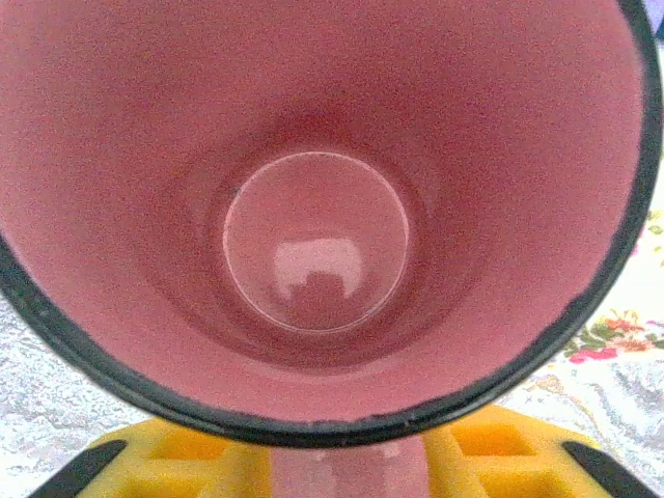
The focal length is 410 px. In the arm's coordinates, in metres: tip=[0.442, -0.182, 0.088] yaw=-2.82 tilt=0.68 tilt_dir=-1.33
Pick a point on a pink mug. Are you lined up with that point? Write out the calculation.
Pink mug: pixel (316, 239)
Spot straight below the gripper: (342, 402)
Offset right in the picture ≈ -0.007 m
Offset up in the picture ≈ 0.049 m
Picture right, in the arm's axes = (cos(yaw), sin(yaw)) = (cos(-2.82), sin(-2.82)) = (-0.949, -0.316)
Picture up, in the arm's axes = (-sin(yaw), cos(yaw)) = (0.316, -0.949)
Move = offset right * picture right + offset up * picture up = -0.007 * (-0.949, -0.316) + 0.049 * (0.316, -0.949) = (0.022, -0.044) m
Target = tip + move = (0.442, -0.182) + (0.022, -0.044) = (0.464, -0.226) m
Length of the move = sqrt(0.022^2 + (-0.044)^2) = 0.049 m
Lined up (within 0.02 m)? 0.049 >= 0.02, so no
